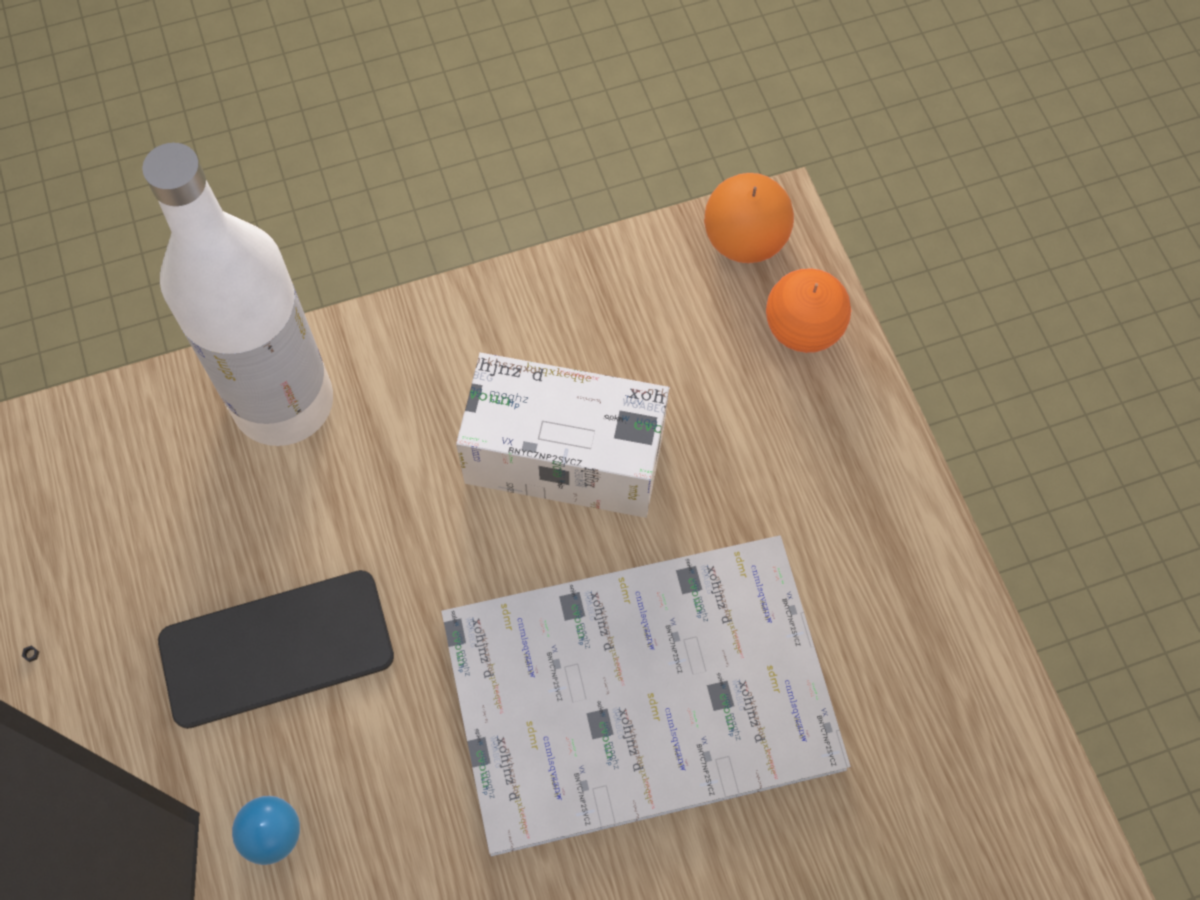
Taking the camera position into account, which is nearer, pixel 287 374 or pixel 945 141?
pixel 287 374

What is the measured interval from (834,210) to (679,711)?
1.187 m

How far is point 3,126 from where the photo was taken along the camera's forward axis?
2001mm

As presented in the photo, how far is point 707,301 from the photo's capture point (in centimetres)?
106.5

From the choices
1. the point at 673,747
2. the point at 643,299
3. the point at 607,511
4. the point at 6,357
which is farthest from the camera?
the point at 6,357

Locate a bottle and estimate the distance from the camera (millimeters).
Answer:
(237, 307), 838 millimeters

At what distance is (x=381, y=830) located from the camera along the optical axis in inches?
35.82

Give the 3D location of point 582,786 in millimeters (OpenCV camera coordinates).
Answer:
(-11, 221, 907)

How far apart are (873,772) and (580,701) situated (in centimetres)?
20.2

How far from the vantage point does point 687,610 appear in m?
0.954

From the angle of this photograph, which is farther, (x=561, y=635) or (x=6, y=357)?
(x=6, y=357)

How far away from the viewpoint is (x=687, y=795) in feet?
2.972

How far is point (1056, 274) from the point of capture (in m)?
1.924

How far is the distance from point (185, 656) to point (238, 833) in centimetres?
13.6

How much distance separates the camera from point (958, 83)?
2048 millimetres

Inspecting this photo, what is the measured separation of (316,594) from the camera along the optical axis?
0.963 metres

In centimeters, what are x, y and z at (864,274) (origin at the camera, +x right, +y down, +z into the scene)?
(36.7, -24.4, 192.0)

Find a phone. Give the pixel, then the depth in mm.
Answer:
[274,649], 948 mm

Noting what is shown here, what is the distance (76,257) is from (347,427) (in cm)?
107.6
